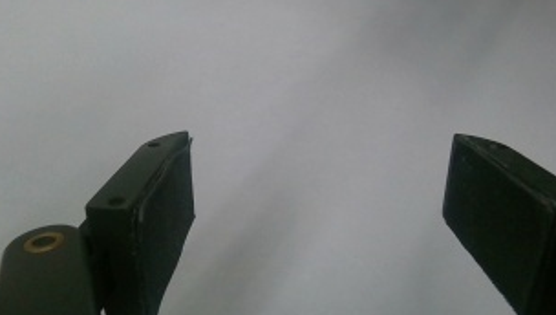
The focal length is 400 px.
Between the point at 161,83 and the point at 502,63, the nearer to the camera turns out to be the point at 161,83.
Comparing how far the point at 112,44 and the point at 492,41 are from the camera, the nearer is the point at 112,44.
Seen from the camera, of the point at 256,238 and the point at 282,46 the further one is the point at 282,46.
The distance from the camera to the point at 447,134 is 7.8 inches.
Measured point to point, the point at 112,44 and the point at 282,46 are 3.3 inches apart.
